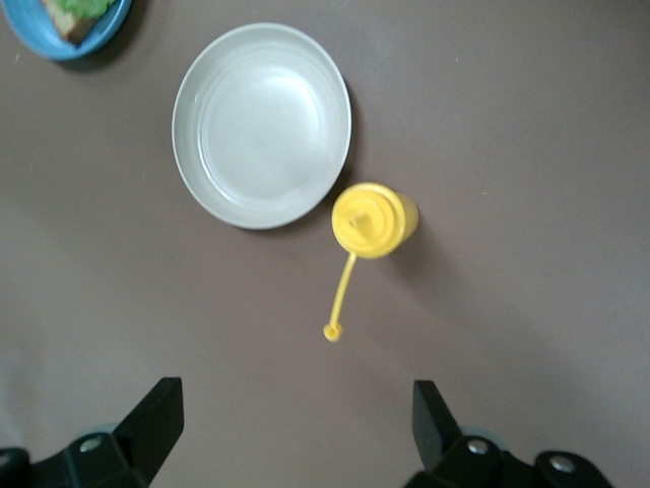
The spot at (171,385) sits 14.0 centimetres from the camera.
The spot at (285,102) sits 39.9 centimetres from the camera.
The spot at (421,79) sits 36.3 centimetres from the camera.
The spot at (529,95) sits 33.8 centimetres from the camera.
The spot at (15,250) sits 54.6 centimetres from the camera.
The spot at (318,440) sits 43.2 centimetres from the camera.
